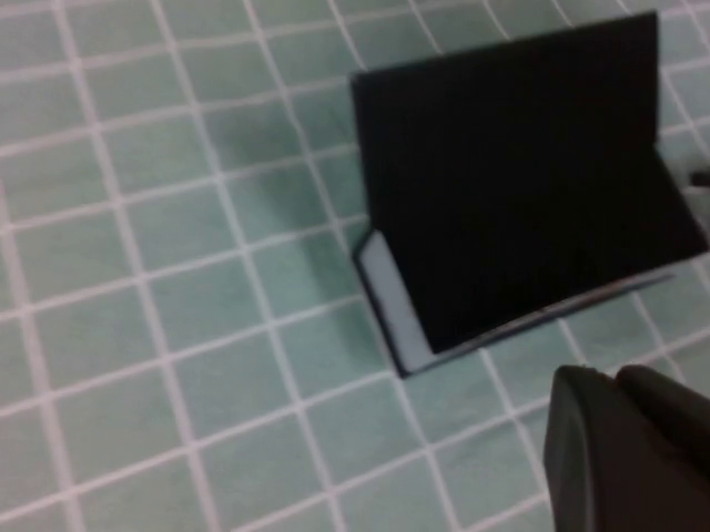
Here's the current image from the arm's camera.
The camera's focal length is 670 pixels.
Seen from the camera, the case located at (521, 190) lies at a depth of 315 millimetres.
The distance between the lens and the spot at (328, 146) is 355 millimetres.
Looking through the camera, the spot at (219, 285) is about 313 millimetres away.
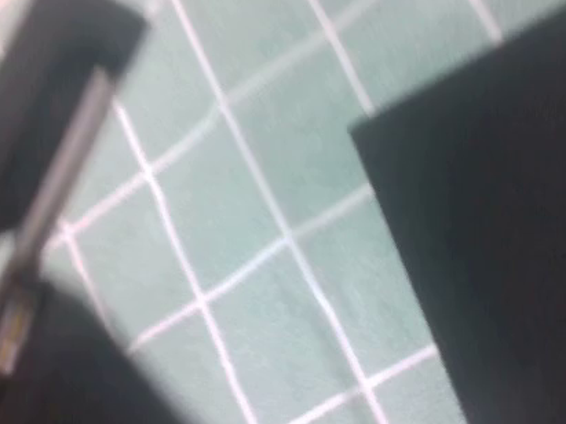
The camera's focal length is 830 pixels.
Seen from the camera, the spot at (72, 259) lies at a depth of 349 millimetres.
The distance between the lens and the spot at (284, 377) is 285 millimetres.
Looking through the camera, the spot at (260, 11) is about 310 millimetres away.
